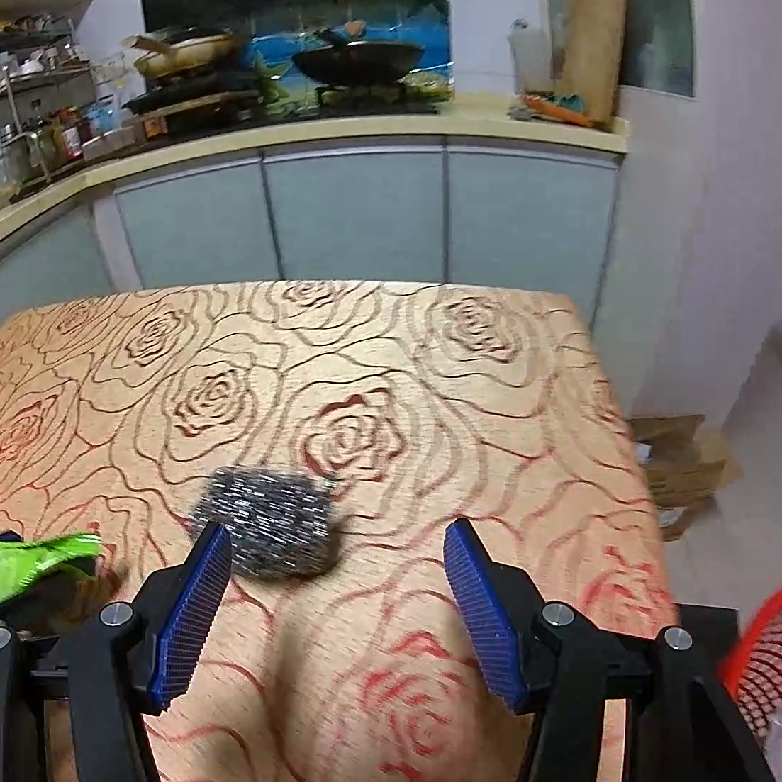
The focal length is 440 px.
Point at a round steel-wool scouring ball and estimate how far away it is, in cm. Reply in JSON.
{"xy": [266, 524], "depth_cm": 16.1}
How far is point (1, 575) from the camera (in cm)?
13.6
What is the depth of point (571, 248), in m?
0.797
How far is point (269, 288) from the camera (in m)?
0.370
